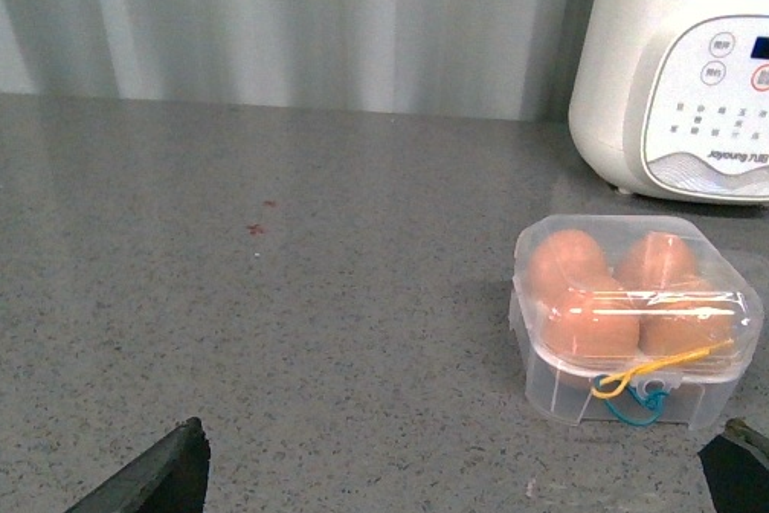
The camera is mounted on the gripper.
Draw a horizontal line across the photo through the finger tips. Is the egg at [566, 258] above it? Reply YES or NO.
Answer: YES
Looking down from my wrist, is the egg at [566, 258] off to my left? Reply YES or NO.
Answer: NO
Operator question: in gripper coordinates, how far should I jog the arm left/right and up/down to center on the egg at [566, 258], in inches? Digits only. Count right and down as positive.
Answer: [2.8, 2.1]
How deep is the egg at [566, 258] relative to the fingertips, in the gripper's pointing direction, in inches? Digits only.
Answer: 7.4
